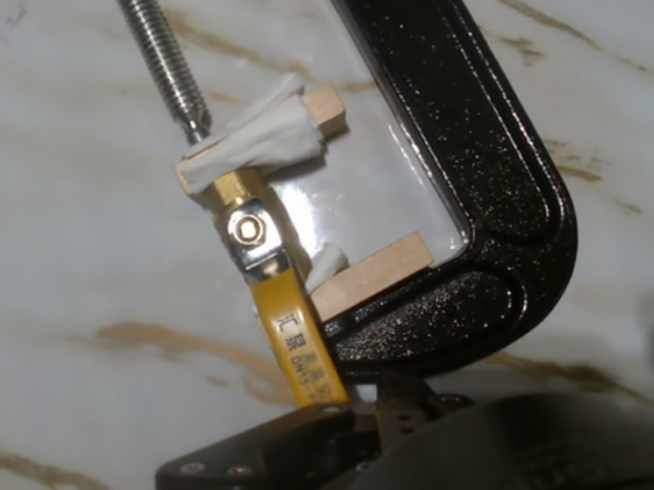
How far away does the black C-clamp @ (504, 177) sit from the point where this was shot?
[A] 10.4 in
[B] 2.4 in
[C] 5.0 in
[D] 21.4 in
A
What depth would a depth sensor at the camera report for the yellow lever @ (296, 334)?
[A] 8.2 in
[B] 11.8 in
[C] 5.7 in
A
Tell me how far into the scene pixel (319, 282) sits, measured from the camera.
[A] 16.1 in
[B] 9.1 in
B
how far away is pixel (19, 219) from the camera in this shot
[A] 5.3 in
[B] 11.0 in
B
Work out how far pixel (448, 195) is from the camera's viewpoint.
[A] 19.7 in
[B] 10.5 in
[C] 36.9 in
B
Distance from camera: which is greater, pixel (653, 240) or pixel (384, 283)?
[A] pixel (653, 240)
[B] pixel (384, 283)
A
